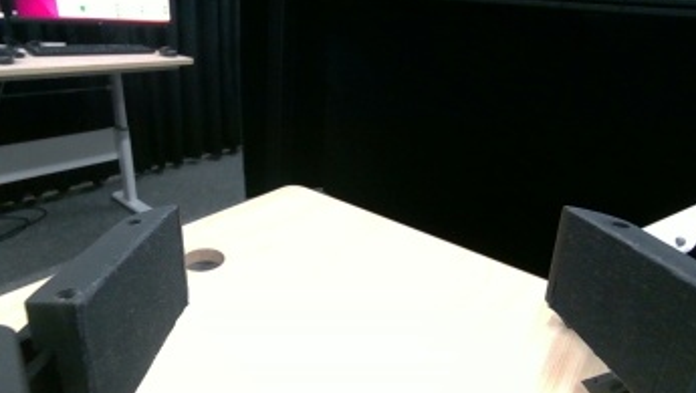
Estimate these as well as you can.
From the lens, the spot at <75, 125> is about 1.97 m away.
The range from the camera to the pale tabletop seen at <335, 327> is 0.42 m.
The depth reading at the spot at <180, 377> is 0.35 m.
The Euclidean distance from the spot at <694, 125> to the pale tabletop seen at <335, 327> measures 1.03 m.
